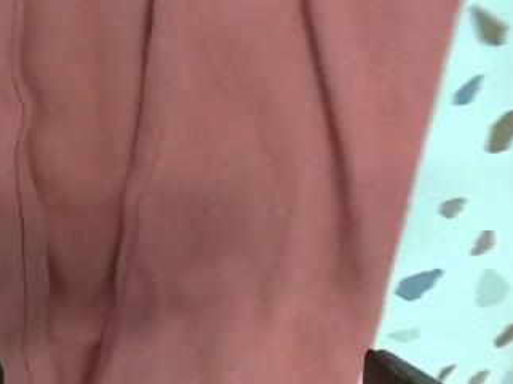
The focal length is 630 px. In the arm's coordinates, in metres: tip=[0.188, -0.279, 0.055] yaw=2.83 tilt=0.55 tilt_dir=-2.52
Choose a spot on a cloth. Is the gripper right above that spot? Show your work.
Cloth: pixel (87, 127)
Spot straight below the gripper: (133, 287)
Offset right in the image ≈ -0.010 m
Offset up in the image ≈ 0.048 m
Image right, in the arm's axes = (cos(yaw), sin(yaw)) = (cos(2.83), sin(2.83)) = (-0.952, 0.307)
Image up, in the arm's axes = (-sin(yaw), cos(yaw)) = (-0.307, -0.952)
Move = offset right · image right + offset up · image up = -0.010 · (-0.952, 0.307) + 0.048 · (-0.307, -0.952) = (-0.005, -0.049) m
New position = tip + move = (0.188, -0.279) + (-0.005, -0.049) = (0.183, -0.328) m
Length of the move = √((-0.005)² + (-0.049)²) = 0.049 m
Lined up (within 0.02 m)? 0.049 ≥ 0.02, so no
